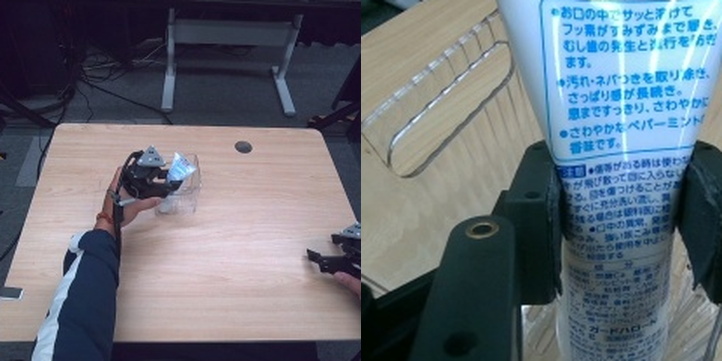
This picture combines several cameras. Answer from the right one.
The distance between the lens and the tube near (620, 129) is 9 cm.
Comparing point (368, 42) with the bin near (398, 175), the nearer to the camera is the bin near (398, 175).
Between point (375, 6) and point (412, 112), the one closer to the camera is point (412, 112).
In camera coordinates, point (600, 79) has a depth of 8 cm.
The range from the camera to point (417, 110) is 27 cm.
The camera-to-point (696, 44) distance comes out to 8 cm.
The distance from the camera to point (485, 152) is 23 cm.
